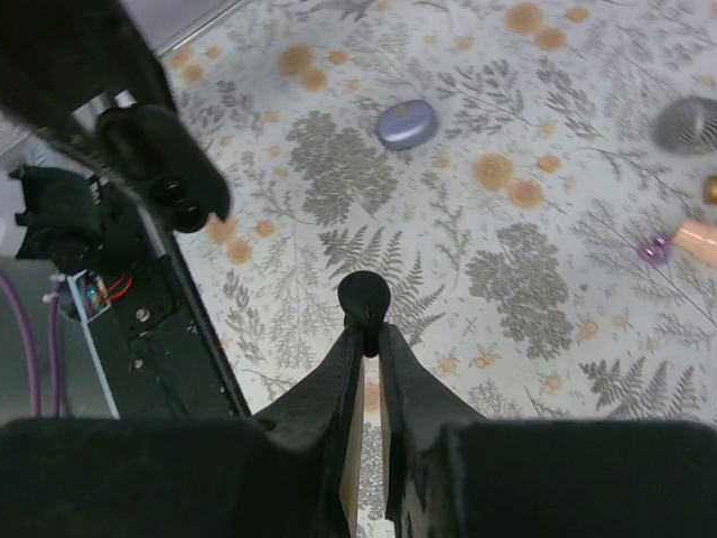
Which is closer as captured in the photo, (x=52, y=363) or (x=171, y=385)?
(x=171, y=385)

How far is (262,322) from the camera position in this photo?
0.52 metres

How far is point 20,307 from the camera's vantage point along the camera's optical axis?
0.60m

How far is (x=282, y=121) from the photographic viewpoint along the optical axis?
0.57 metres

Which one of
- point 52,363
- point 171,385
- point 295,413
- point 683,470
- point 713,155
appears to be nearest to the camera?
point 683,470

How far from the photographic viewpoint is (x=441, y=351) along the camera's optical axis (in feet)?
1.50

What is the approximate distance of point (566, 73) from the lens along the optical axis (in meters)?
0.49

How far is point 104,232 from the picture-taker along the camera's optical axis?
52.5 cm

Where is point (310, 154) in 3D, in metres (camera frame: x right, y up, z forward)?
(-0.053, 0.129, 0.551)

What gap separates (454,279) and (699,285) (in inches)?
8.42

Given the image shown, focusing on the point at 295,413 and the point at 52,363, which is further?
the point at 52,363

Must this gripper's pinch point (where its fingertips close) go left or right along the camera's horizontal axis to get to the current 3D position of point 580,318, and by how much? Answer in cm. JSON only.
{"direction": "right", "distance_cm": 19.8}

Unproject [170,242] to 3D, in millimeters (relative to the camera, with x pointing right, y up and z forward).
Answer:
(-219, 31, 573)

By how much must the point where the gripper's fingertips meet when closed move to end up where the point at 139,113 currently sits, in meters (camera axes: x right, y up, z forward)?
(-0.100, 0.088, 0.067)

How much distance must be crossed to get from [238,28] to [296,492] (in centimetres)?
68.2

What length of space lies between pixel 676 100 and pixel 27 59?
1.558 feet

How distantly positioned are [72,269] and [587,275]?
50.2cm

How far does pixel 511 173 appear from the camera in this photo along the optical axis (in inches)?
18.97

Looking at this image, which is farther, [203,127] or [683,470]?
[203,127]

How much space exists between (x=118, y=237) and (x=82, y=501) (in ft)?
1.87

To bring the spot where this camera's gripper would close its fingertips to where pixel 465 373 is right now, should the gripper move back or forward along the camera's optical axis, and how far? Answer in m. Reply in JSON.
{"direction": "forward", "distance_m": 0.298}

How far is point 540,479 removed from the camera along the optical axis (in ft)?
0.10

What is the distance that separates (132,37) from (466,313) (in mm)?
349

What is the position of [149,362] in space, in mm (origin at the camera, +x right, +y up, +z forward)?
(-228, -102, 534)

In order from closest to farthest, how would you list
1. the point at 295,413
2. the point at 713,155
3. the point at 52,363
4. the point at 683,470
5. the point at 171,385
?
the point at 683,470
the point at 295,413
the point at 713,155
the point at 171,385
the point at 52,363

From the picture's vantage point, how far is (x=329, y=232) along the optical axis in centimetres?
52.0

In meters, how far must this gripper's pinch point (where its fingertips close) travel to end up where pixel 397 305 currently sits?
0.33
